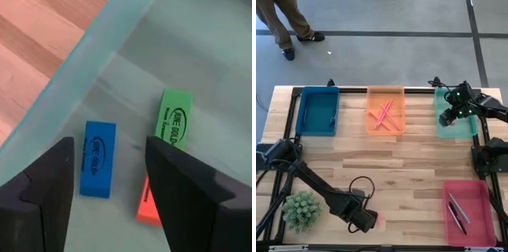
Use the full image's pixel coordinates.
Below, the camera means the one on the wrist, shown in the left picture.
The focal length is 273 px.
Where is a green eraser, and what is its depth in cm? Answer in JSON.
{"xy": [173, 118], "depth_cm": 18.0}
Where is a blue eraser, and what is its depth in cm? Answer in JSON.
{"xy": [97, 159], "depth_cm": 17.9}
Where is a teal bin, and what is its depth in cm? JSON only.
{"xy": [65, 121], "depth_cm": 19.3}
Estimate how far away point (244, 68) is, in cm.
19.1
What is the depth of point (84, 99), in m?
0.195
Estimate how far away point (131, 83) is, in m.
0.194
